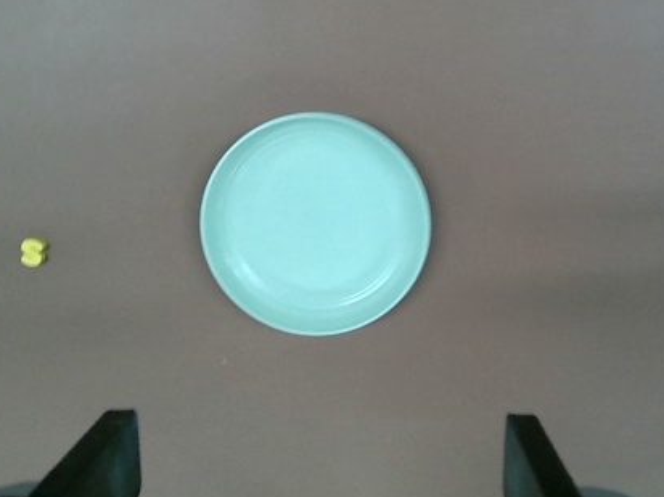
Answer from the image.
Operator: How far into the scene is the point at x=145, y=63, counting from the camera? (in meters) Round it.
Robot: The depth is 0.54 metres.
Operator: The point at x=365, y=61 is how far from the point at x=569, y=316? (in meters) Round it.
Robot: Looks like 0.30 metres.
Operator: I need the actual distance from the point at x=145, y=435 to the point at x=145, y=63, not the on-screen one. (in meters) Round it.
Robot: ~0.36 metres
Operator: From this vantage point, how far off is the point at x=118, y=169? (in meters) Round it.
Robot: Approximately 0.57 metres.
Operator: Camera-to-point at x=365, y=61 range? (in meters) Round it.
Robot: Approximately 0.52 metres.
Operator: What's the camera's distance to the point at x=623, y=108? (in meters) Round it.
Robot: Its depth is about 0.51 metres.
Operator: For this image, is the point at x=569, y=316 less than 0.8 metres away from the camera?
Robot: yes
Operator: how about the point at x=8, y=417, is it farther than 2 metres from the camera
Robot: no
